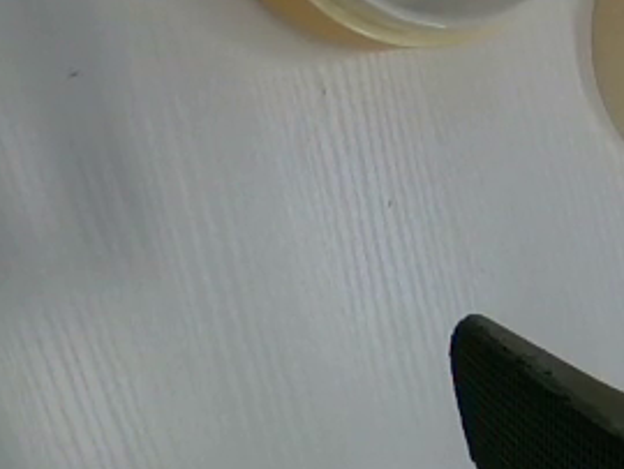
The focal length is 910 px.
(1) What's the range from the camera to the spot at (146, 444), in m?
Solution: 0.298 m
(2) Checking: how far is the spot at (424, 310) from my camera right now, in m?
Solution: 0.334 m
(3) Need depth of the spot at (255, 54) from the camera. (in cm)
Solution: 29.9 cm
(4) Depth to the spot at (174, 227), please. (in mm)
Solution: 294 mm
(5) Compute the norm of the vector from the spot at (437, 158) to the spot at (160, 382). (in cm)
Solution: 12.6 cm
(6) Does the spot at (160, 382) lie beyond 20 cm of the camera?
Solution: Yes
